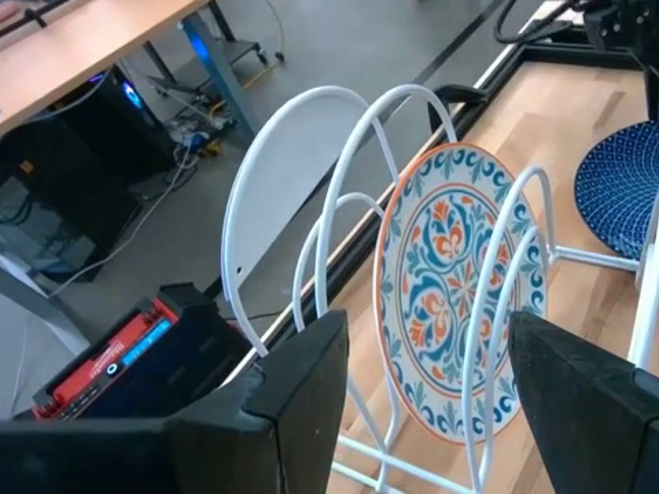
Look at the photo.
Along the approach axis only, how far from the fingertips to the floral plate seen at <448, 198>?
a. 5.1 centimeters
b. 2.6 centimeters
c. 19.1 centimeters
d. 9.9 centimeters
c
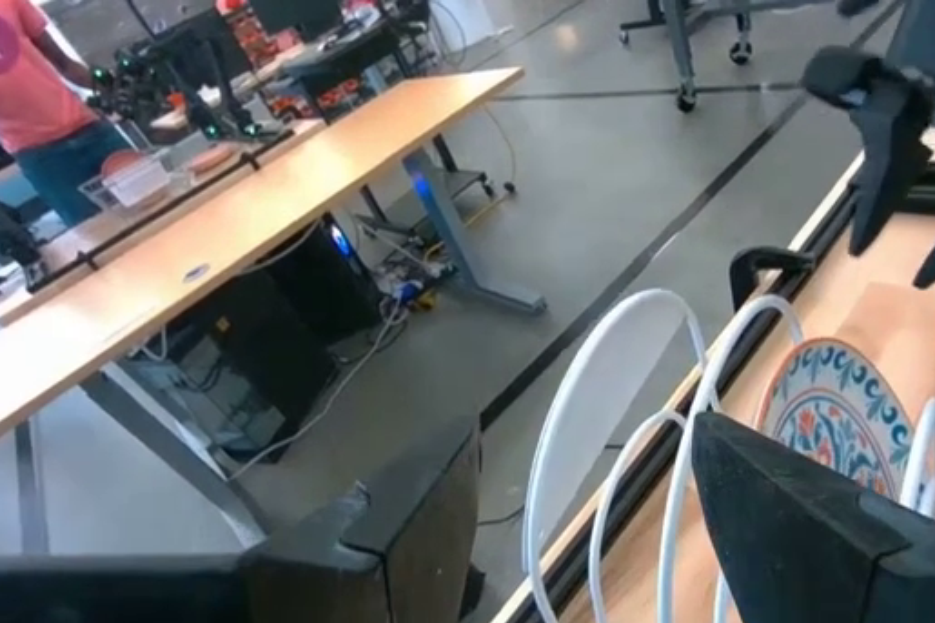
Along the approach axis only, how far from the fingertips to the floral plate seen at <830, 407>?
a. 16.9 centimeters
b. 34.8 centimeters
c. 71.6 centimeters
a
